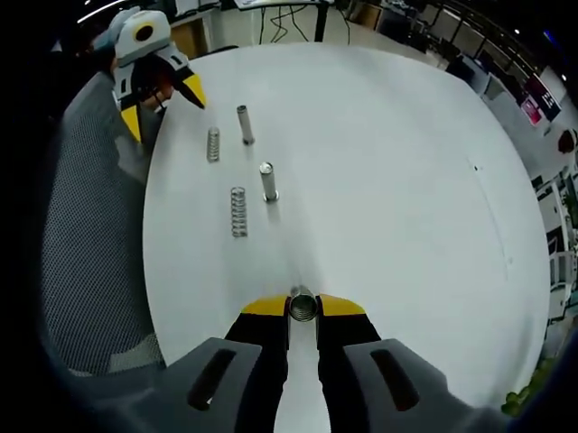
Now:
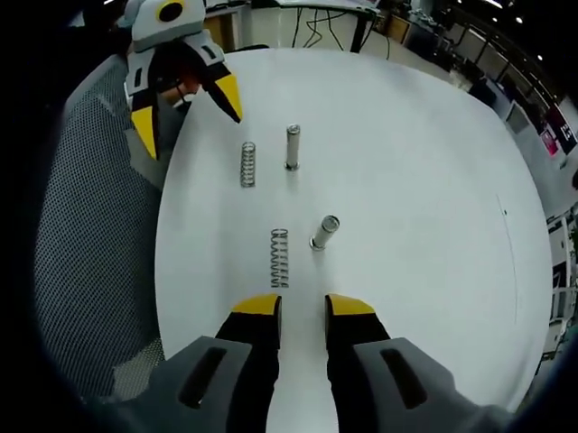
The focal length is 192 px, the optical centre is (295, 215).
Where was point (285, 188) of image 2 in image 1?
[244, 159]
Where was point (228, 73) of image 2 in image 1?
[192, 73]
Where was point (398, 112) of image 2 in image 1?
[355, 88]
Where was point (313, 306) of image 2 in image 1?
[270, 255]
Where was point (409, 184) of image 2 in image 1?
[362, 147]
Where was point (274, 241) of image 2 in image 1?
[234, 202]
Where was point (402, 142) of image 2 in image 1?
[356, 112]
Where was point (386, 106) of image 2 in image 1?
[343, 85]
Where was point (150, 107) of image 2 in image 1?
[135, 106]
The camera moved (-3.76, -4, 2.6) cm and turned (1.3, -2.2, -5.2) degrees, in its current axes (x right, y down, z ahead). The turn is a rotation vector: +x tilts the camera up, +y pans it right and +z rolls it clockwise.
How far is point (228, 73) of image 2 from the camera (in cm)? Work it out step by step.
In image 1: (192, 73)
Lens distortion: too large to triangulate
Depth by eye: about 13.3 cm
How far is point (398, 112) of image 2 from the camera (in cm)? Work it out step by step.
In image 1: (355, 88)
Lens distortion: too large to triangulate
Depth by eye: about 27.1 cm
